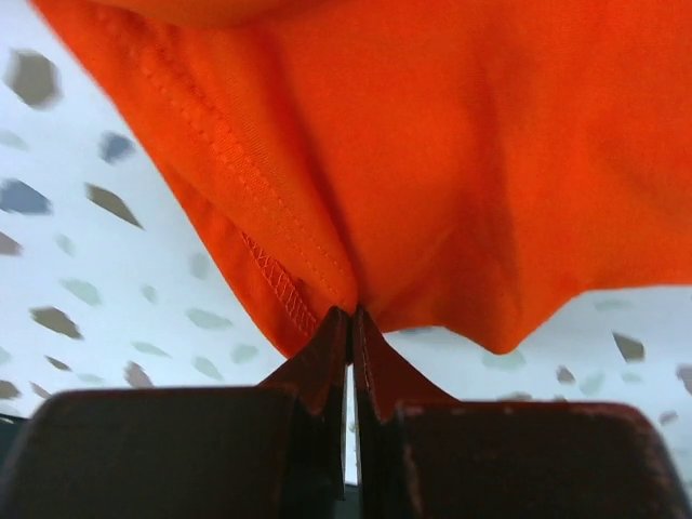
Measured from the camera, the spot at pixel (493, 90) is 10.5 cm away.
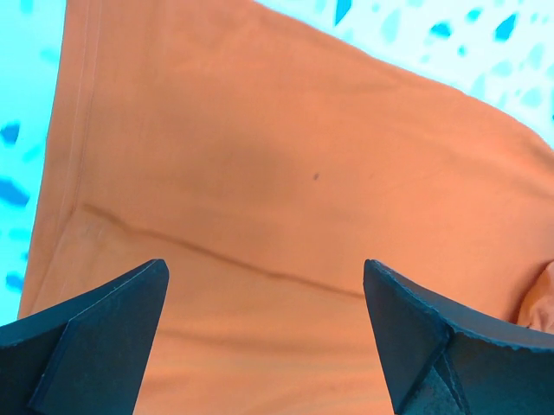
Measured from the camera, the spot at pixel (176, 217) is 21.9 cm away.
